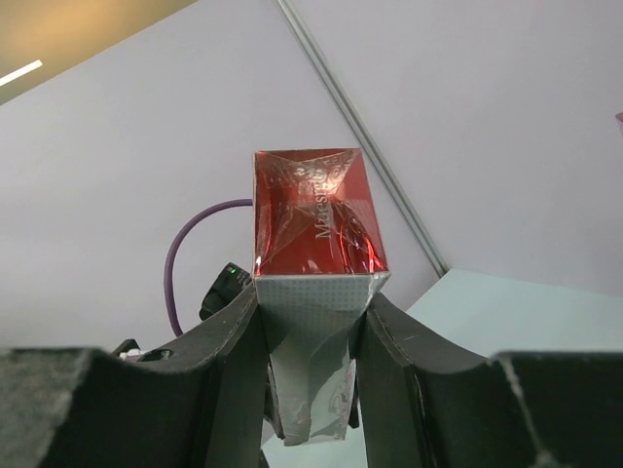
Measured in 3D, the distance from the point at (570, 48) to the point at (120, 156) is 840 mm.
In this image, the depth of the point at (513, 131) is roughly 653 mm.
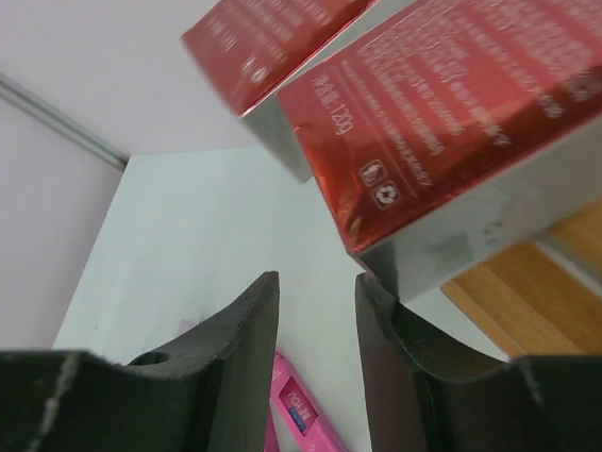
Measured in 3D, the distance from the point at (119, 27) to the point at (352, 328) is 504 mm.
In this image, the depth of the point at (398, 214) is roughly 85 mm.
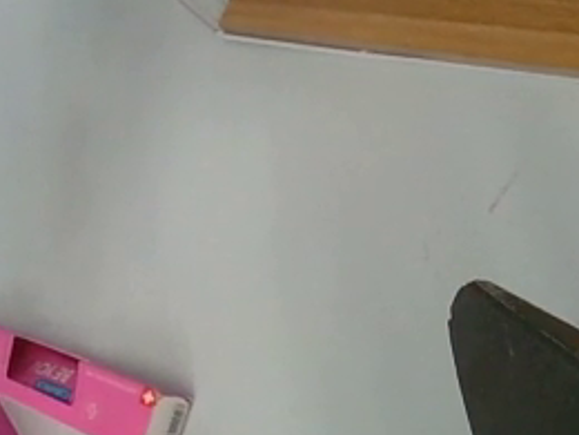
Measured in 3D, the distance from the point at (150, 246) to the point at (511, 360) is 422 mm.
In this image, the depth of the point at (150, 246) is roughly 531 mm.
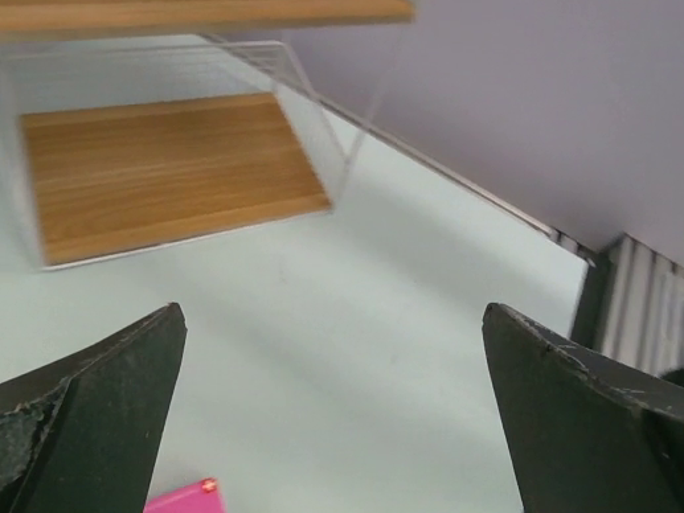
Measured in 3D, the distance from the point at (383, 27) to the point at (249, 410) is 486 mm.
In this image, the depth of the point at (249, 410) is roughly 442 mm.
